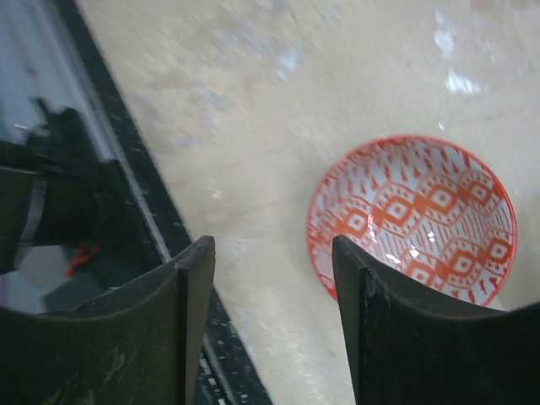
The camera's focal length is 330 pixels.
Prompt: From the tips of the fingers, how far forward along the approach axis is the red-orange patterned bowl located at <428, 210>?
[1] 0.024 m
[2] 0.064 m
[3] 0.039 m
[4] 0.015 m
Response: [2]

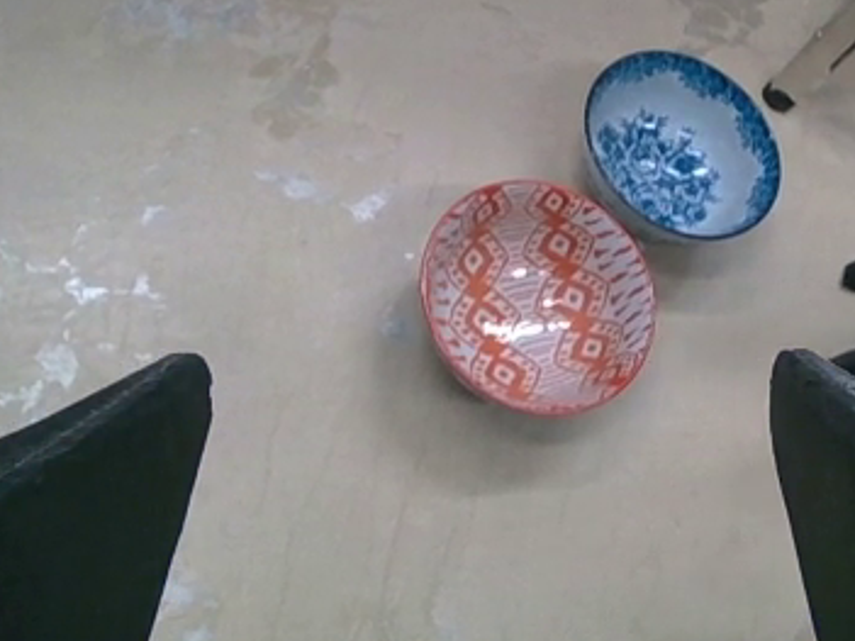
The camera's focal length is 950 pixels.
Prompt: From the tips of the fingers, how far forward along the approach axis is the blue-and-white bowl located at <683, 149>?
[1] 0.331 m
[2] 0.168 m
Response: [1]

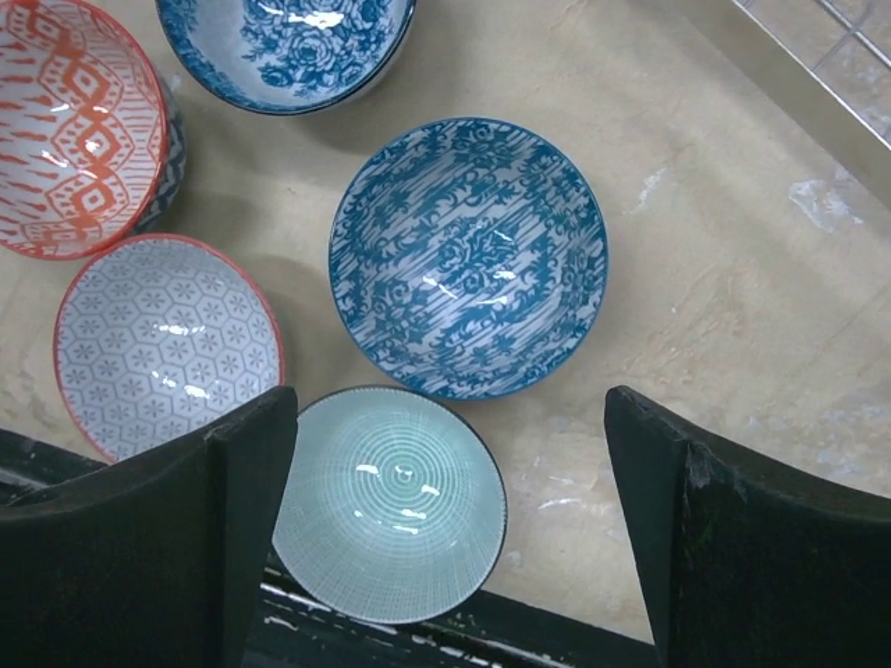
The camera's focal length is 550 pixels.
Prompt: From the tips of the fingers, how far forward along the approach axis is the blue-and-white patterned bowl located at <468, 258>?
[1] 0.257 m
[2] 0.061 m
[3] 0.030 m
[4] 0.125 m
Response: [4]

